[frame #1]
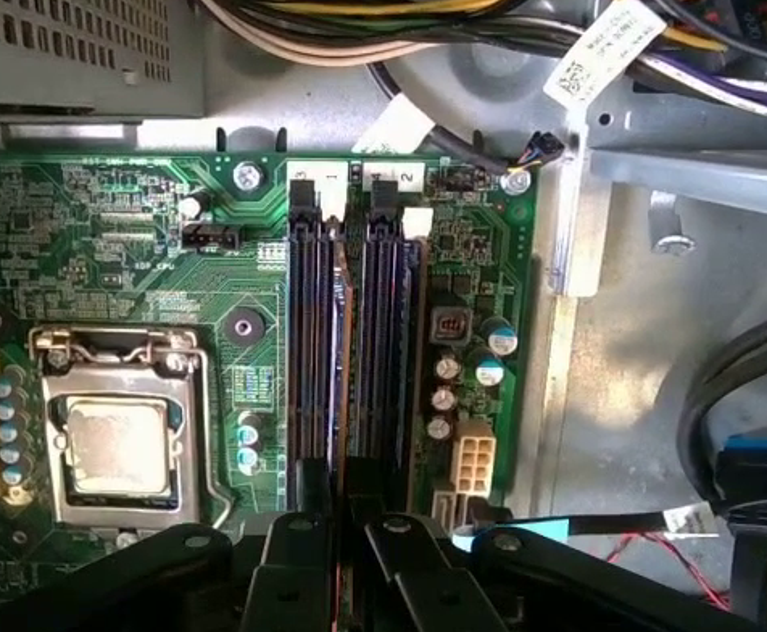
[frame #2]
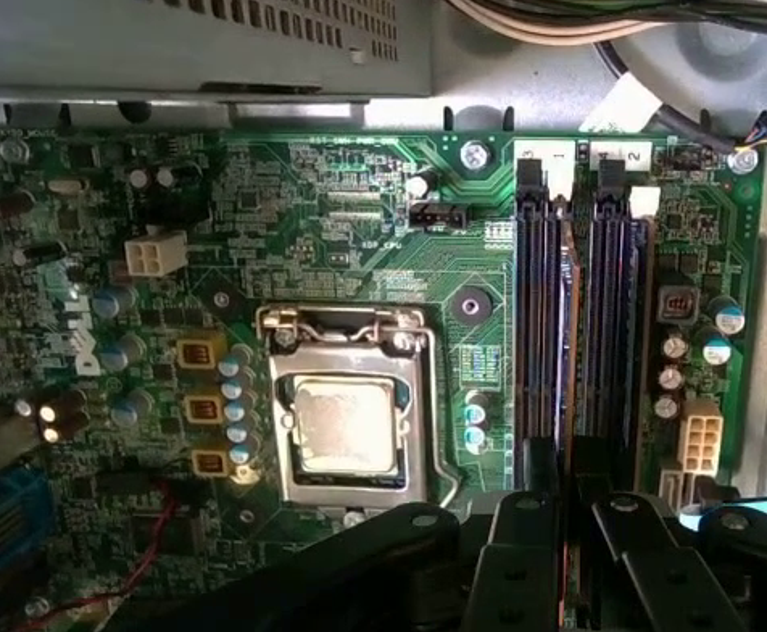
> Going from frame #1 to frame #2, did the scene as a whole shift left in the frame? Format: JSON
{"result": "no"}
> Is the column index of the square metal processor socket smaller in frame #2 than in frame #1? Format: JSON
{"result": "no"}
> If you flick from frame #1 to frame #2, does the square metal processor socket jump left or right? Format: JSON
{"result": "right"}
